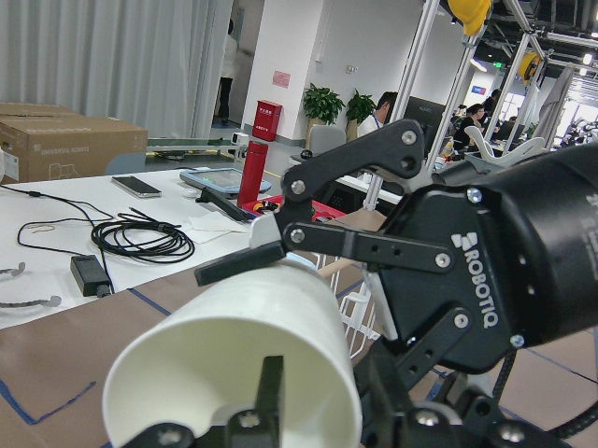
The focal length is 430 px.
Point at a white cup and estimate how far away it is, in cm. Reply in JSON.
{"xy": [190, 372], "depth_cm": 18.0}
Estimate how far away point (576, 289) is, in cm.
15.6
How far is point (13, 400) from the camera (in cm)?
46.7
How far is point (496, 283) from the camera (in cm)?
17.7
